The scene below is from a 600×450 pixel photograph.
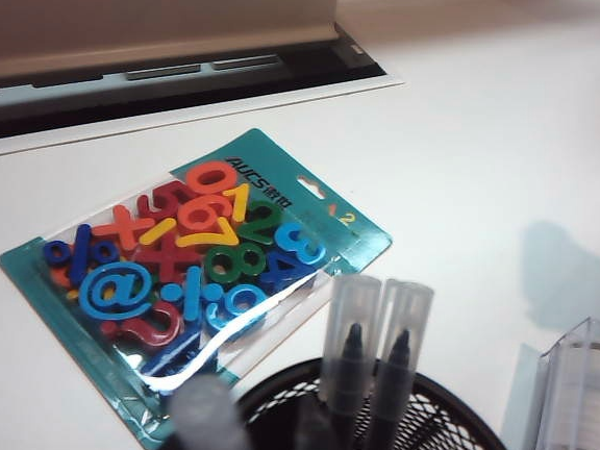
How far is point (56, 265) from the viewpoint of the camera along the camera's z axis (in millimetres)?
234

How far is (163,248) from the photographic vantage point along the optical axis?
0.816 ft

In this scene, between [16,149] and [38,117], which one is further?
[38,117]

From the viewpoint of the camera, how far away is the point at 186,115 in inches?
13.38

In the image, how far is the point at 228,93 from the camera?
0.37 metres

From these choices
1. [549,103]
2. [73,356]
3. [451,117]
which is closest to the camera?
[73,356]

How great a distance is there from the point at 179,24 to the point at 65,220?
0.21 meters

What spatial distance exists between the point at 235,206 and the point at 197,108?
0.356ft

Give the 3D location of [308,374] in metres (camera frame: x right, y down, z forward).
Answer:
(0.002, 0.041, 0.131)

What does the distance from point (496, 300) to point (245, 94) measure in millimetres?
234

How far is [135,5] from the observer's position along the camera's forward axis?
0.36 m

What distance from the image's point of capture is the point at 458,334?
26.3cm

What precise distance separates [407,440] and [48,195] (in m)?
0.23

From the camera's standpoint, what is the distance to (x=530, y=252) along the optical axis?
1.031 feet

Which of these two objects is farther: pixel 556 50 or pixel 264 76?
pixel 556 50

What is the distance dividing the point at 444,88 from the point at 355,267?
0.767 ft

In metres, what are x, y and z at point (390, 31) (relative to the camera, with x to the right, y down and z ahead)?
(0.091, -0.196, 0.479)

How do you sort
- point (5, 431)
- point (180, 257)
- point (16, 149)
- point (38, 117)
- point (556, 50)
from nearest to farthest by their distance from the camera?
point (5, 431), point (180, 257), point (16, 149), point (38, 117), point (556, 50)

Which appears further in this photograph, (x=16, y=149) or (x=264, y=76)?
(x=264, y=76)

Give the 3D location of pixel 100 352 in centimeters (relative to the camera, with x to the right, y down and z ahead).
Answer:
(-9.1, 5.8, 21.8)

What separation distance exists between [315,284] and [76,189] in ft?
0.49

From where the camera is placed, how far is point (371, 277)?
277mm

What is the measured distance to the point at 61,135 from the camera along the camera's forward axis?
0.30 metres
